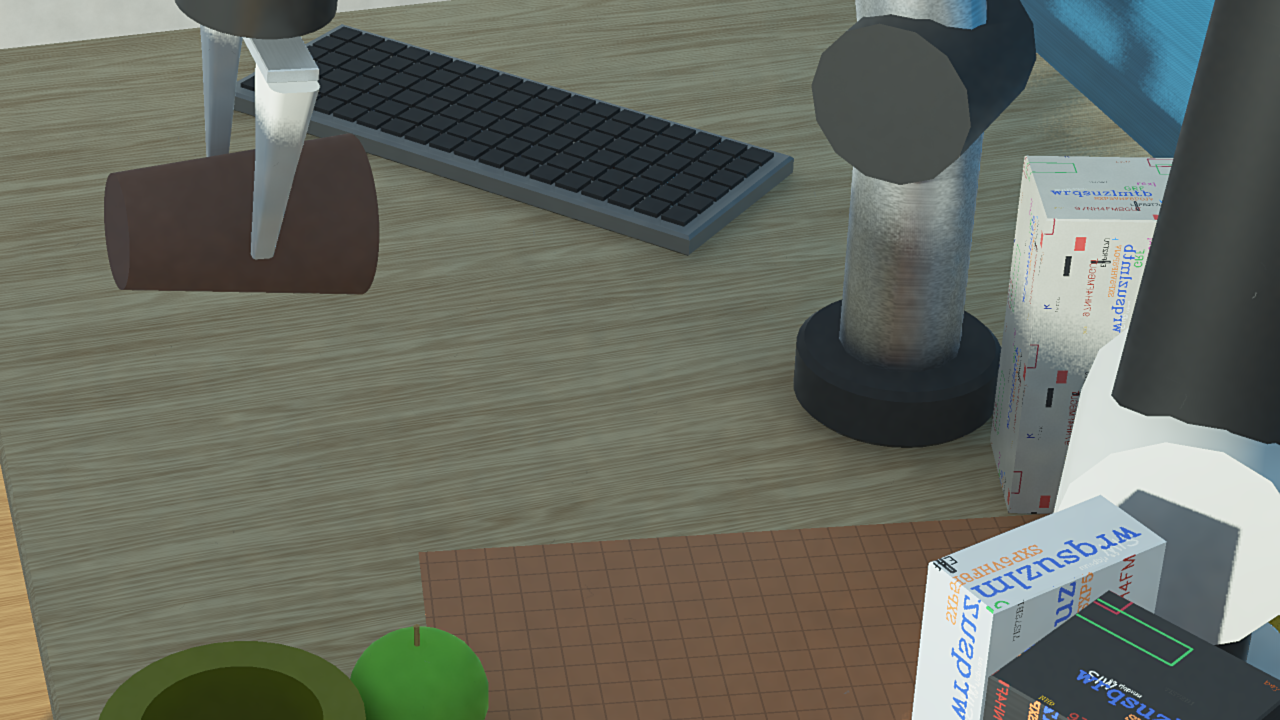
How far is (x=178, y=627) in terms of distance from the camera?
115.2cm

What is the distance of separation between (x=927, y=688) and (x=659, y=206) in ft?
1.918

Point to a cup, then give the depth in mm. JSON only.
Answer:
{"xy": [213, 224], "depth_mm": 1076}

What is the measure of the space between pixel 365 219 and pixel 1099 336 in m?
0.363

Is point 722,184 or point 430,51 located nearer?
point 722,184

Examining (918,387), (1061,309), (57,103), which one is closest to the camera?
(1061,309)

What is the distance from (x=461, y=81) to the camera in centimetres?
162.6

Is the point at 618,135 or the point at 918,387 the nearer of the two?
the point at 918,387

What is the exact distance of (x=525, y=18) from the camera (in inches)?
69.19

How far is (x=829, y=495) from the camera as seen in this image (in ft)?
4.129

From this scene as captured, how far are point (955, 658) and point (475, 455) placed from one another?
0.411 m

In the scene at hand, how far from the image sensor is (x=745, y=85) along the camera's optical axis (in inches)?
65.84

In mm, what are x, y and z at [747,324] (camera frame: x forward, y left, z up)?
(1402, -61, 20)

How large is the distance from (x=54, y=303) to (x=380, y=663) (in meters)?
0.446

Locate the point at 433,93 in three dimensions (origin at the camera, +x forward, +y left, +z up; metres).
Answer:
(1.613, 0.135, 0.175)

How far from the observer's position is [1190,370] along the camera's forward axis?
0.978 meters

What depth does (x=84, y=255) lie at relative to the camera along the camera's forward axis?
144.9cm

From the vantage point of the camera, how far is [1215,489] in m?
0.981
